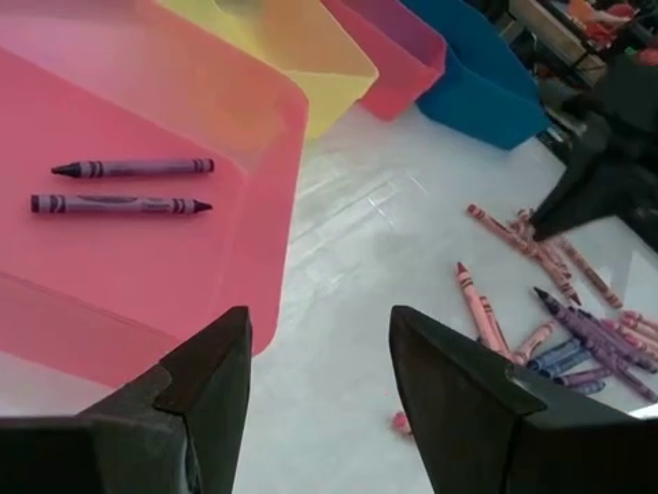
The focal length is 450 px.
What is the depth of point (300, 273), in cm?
27.7
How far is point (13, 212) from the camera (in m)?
0.205
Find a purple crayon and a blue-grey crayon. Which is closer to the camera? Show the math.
Purple crayon: pixel (54, 205), depth ≈ 21.0 cm
Blue-grey crayon: pixel (596, 384), depth ≈ 36.4 cm
Depths: 21.0 < 36.4
Closer to the camera: purple crayon
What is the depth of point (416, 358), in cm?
8.9
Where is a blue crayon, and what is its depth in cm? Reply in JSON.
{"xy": [564, 349], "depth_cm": 37.2}
